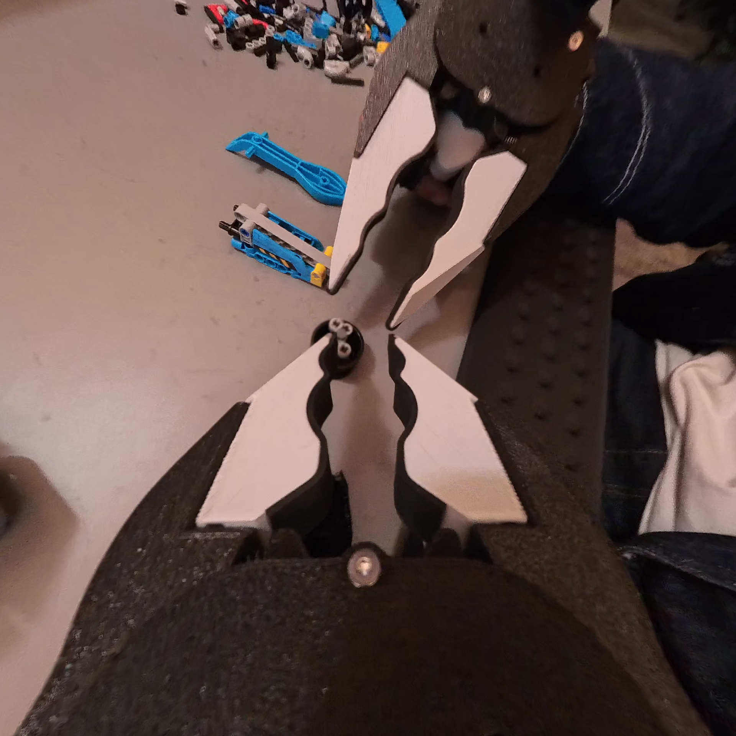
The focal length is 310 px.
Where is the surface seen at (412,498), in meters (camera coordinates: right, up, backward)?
(0.010, -0.031, -0.072)

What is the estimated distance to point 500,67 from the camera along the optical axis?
0.137m

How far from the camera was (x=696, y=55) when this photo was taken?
2.512 metres

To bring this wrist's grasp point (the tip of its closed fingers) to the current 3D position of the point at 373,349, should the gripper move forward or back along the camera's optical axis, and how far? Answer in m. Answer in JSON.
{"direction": "forward", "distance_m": 0.048}

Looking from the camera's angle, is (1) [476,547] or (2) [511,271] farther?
(2) [511,271]

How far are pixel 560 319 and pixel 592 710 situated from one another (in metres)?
0.222

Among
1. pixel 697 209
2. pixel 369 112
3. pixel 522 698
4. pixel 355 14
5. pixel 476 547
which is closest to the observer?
pixel 522 698

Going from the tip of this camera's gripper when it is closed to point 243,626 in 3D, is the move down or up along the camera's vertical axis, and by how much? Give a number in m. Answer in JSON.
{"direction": "down", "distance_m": 0.052}

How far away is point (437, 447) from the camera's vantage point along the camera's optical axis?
3.10 inches

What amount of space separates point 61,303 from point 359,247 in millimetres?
166

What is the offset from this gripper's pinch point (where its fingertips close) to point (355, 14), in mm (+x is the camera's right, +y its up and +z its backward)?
(-13, 346, -162)

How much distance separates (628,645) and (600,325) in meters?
0.231

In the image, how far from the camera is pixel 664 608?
0.210m

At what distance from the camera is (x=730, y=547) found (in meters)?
0.168

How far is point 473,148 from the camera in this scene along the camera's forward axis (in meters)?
0.169

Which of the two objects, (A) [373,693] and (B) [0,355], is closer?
(A) [373,693]

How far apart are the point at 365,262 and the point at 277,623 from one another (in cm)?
21.3

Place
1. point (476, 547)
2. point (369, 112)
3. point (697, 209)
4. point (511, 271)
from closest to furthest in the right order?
point (476, 547), point (369, 112), point (511, 271), point (697, 209)

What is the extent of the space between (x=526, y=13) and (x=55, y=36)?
0.336 m

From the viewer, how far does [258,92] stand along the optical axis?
26.1 centimetres

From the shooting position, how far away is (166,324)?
0.582ft

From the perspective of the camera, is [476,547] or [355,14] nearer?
[476,547]

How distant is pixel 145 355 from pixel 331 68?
11.99 inches

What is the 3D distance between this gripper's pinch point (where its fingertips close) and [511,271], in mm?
140

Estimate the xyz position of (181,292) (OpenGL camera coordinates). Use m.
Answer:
(-0.112, 0.046, -0.186)

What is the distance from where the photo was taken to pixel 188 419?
0.163 m

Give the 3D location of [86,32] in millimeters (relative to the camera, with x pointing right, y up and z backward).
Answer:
(-221, 263, -242)
